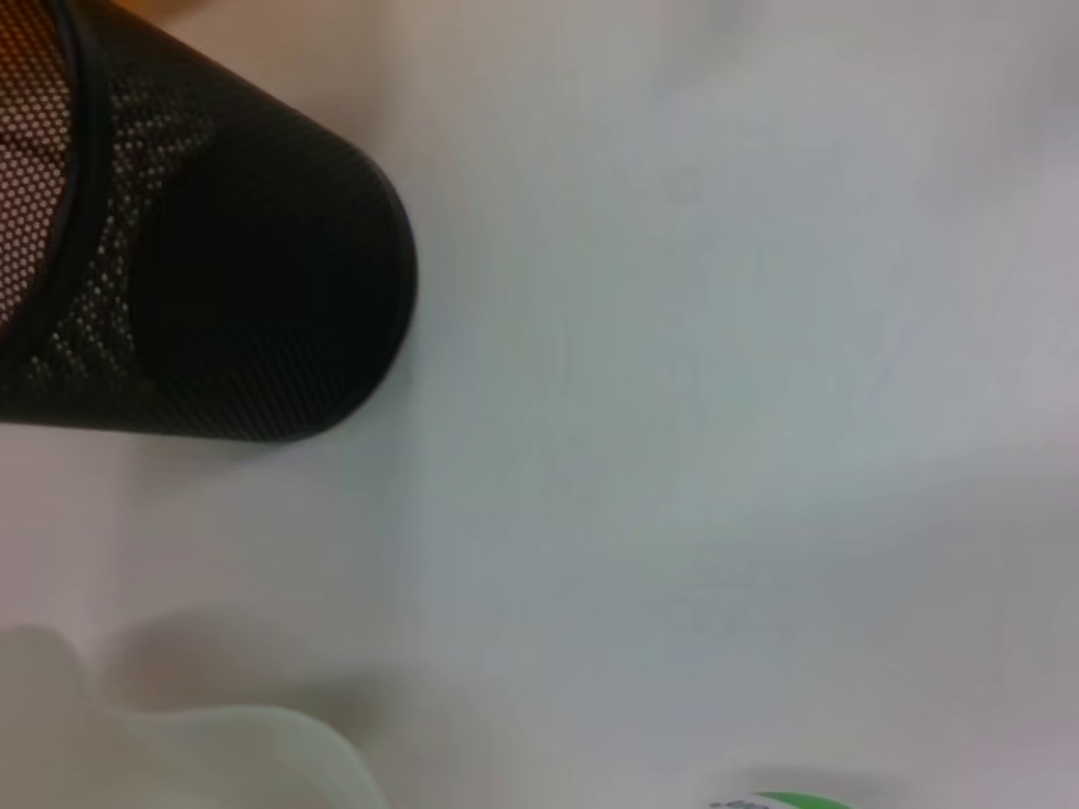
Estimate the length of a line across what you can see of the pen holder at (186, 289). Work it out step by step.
Real span ≈ 7.6 cm
Opposite edges: (209, 59), (209, 437)
Span in the image = 437 - 59 = 378 px
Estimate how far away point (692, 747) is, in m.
0.213
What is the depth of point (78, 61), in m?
0.151
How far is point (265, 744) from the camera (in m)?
0.193
